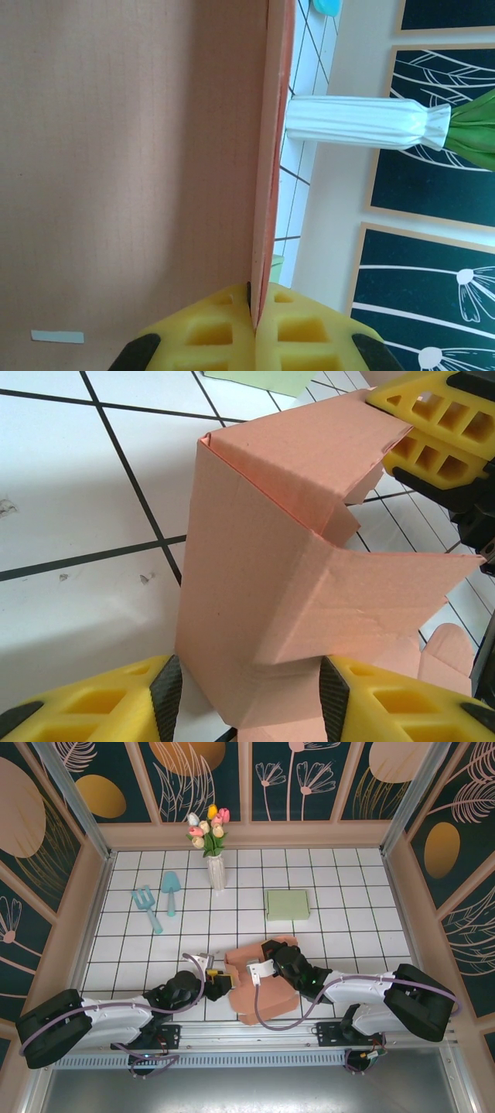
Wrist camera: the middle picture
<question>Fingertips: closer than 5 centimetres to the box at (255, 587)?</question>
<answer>yes</answer>
